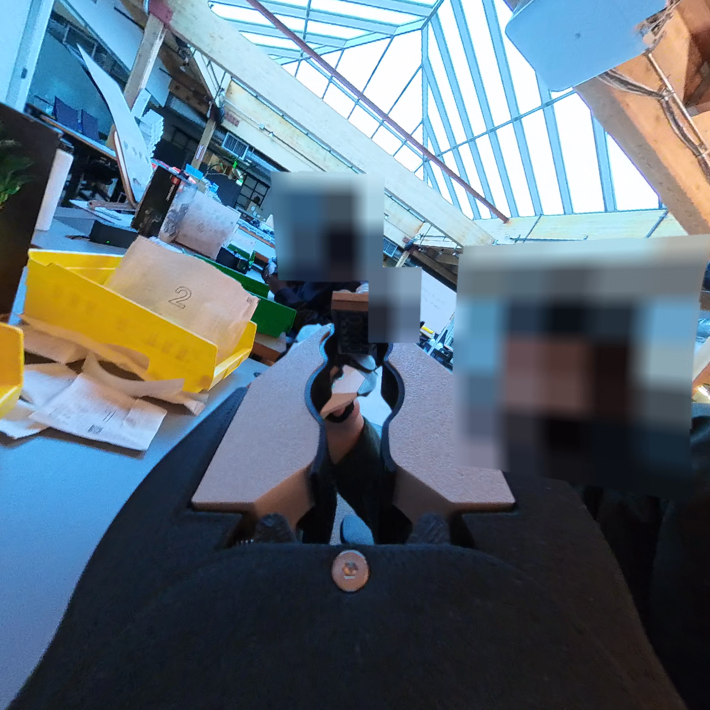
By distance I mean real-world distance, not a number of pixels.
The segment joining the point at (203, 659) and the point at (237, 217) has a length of 1.711 m.
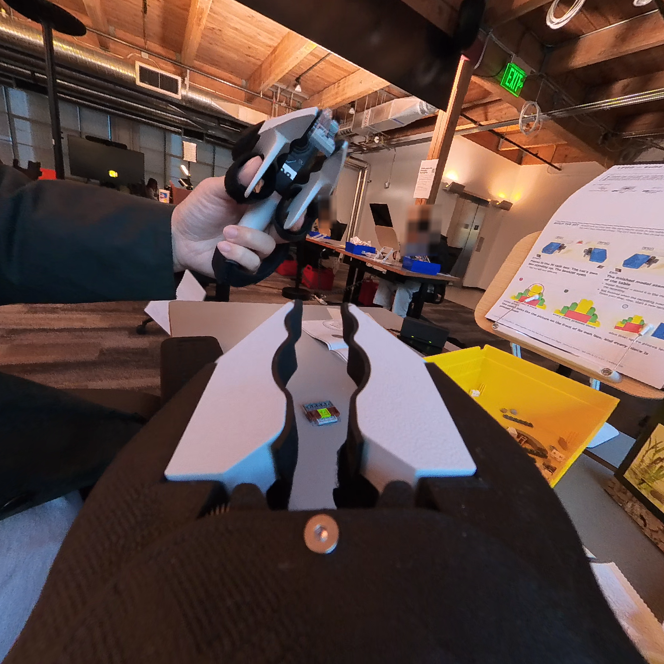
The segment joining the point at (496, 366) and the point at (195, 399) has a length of 0.636 m.
